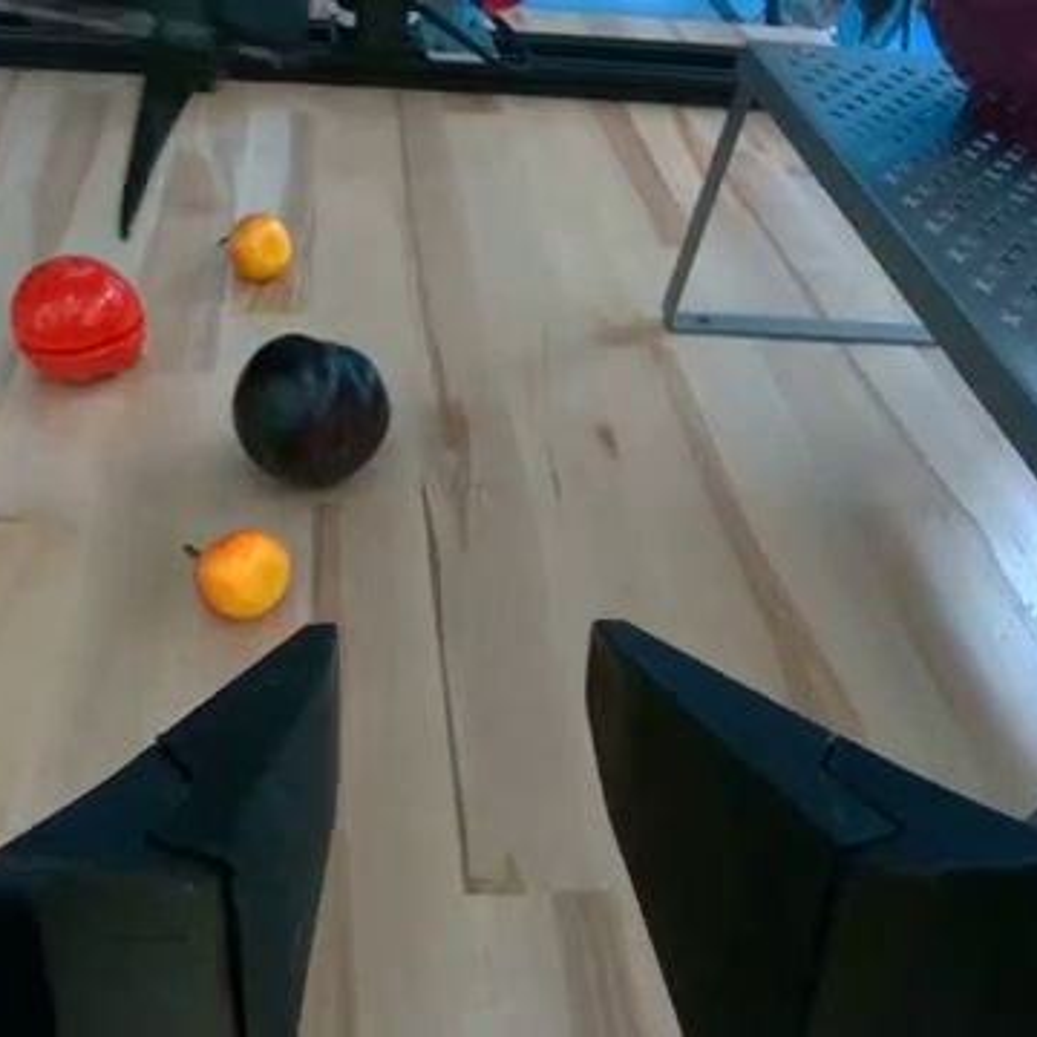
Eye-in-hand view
Prompt: For my lab report, what is the width of the dark ball, in centimeters?
Response: 5.9

Prompt: Please work out how wide the small orange fruit at [243, 563] is. In centimeters, please.
Response: 3.1

Prompt: How far from the camera would you say the small orange fruit at [243, 563] is, in centimeters?
Response: 31.5

Prompt: Estimate depth: the dark ball. In centimeters, please.
Response: 34.1

